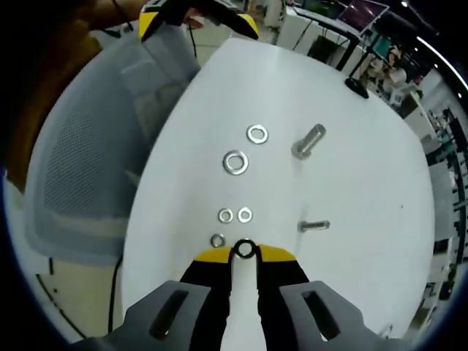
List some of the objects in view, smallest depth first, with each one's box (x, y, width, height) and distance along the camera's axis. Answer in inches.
1. silver metal bolt: [298, 221, 32, 12], 7.5 in
2. silver metal bolt: [292, 124, 34, 35], 8.4 in

